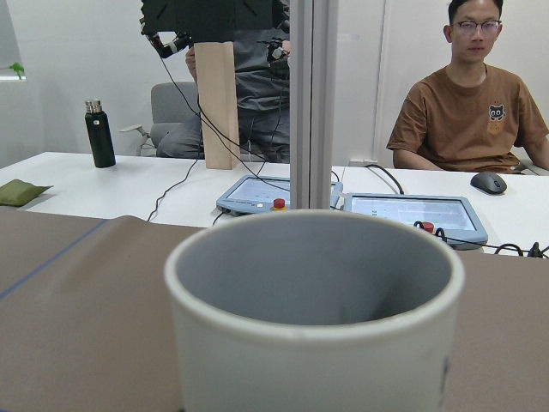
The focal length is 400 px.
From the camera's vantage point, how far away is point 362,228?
0.450ft

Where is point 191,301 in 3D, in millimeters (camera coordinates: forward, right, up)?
(91, -19, -22)

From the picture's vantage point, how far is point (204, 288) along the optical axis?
0.428 ft

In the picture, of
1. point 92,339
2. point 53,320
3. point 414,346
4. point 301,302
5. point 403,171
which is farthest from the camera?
point 403,171

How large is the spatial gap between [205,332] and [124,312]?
47.5 cm

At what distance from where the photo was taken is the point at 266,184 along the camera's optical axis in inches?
43.79

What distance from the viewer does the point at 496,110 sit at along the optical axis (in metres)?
1.544

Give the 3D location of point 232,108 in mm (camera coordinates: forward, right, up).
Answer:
(1297, -140, 314)

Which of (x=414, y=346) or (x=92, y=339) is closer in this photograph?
(x=414, y=346)

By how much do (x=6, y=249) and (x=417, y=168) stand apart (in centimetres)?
132.9

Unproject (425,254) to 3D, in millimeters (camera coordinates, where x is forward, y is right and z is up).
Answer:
(125, 48, -16)

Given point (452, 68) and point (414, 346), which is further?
point (452, 68)

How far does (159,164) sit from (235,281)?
1.333 m

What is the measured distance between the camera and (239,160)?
136.8 cm

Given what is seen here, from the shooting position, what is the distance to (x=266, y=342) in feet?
0.265

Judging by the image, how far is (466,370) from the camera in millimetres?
412

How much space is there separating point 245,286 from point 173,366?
0.333 meters

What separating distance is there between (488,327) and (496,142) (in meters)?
1.319

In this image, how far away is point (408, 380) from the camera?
8.7cm

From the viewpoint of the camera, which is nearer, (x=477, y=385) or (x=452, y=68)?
(x=477, y=385)

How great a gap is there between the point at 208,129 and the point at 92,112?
1.280ft

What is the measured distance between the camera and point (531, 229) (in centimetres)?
89.4

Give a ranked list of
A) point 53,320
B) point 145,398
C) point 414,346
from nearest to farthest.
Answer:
1. point 414,346
2. point 145,398
3. point 53,320
